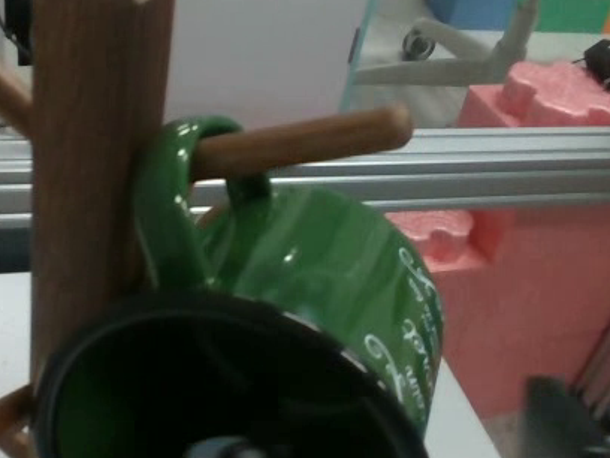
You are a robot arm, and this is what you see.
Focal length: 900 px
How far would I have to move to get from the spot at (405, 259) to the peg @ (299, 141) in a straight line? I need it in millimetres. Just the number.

55

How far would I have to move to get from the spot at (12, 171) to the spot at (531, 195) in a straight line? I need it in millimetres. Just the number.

529

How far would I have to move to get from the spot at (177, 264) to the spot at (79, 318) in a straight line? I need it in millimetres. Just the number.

52

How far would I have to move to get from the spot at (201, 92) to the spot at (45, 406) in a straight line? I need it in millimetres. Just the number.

840

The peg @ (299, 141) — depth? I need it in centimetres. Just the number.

19.1

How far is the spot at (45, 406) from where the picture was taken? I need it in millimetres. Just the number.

200

